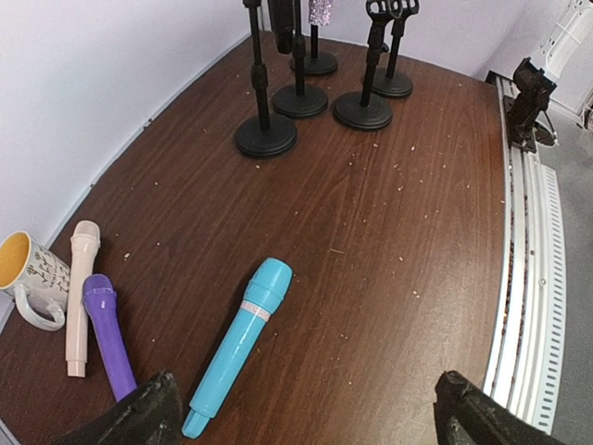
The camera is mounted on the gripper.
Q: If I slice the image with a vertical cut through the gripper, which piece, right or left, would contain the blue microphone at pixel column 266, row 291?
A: left
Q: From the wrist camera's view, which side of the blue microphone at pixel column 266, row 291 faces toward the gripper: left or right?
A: right
